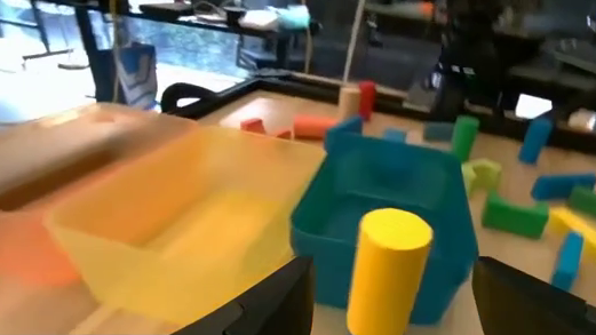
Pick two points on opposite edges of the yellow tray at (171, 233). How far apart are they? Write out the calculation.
Physical span ~ 20.8 cm
Edges: (87, 284), (322, 151)
Apparent span = sqrt((322 - 87)**2 + (284 - 151)**2) = 270 px
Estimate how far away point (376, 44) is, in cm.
105.5
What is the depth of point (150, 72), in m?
2.696
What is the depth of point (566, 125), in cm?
65.7
